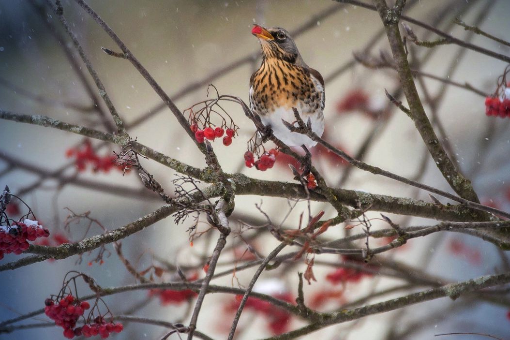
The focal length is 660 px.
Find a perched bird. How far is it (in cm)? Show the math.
Location: (286, 88)
Endpoints: (267, 28), (307, 153)
Apparent size = sqrt((307 - 267)^2 + (153 - 28)^2) = 131 px
True size ≈ 15.3 cm
Depth = focal length * true size / apparent size = 660 * 15.3 / 131 = 77.1 cm
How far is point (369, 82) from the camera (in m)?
1.15
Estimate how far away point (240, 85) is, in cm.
119.4
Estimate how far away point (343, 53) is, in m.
1.19
